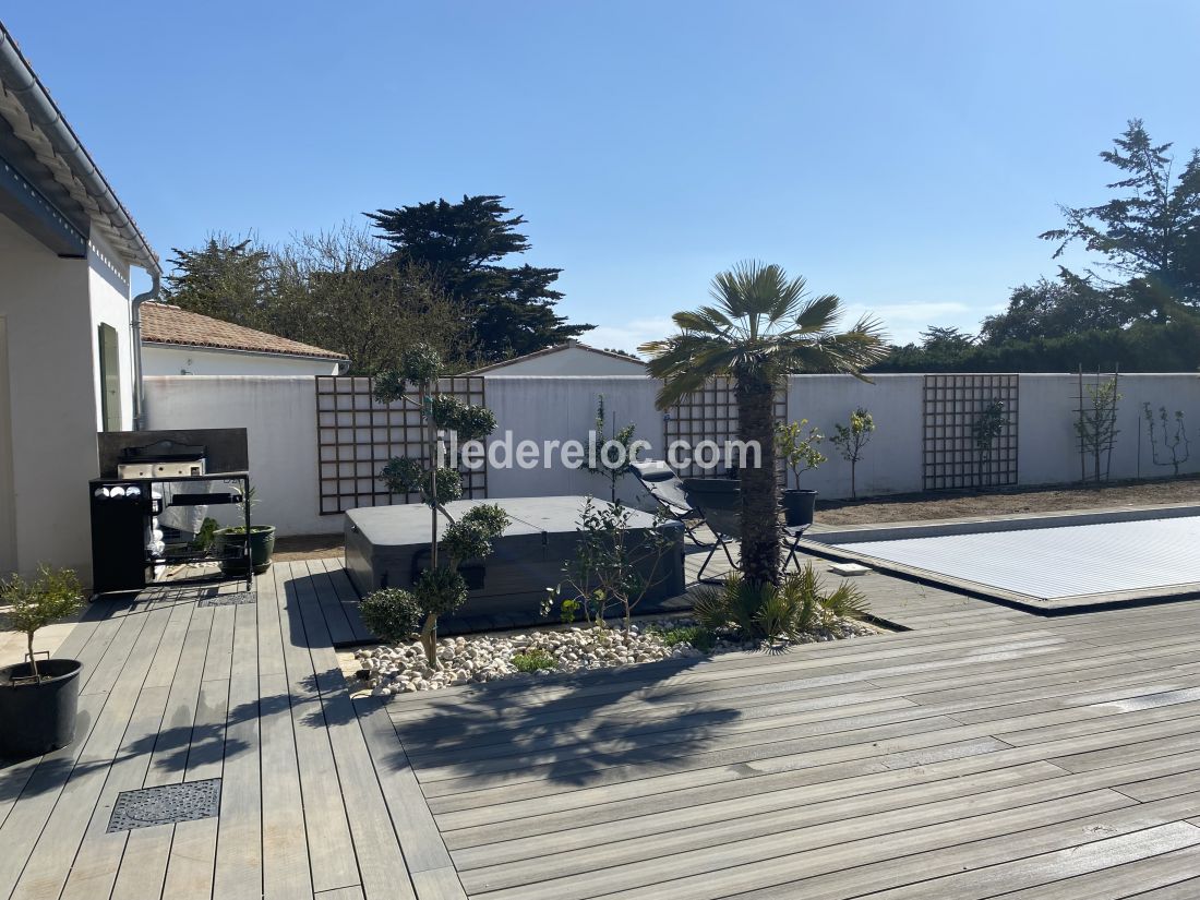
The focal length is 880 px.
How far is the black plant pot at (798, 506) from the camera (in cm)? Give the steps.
Endpoints: (799, 489), (799, 527)
Real size ≈ 30.8 cm
Apparent size = 527 - 489 = 38 px
Depth = focal length · real size / apparent size = 880 · 30.8 / 38 = 713.3 cm
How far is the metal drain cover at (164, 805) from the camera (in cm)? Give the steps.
Endpoints: (110, 813), (220, 797)
Real size ≈ 37.7 cm
Apparent size = √((220 - 110)² + (813 - 797)²) = 111 px
Depth = focal length · real size / apparent size = 880 · 37.7 / 111 = 298.9 cm
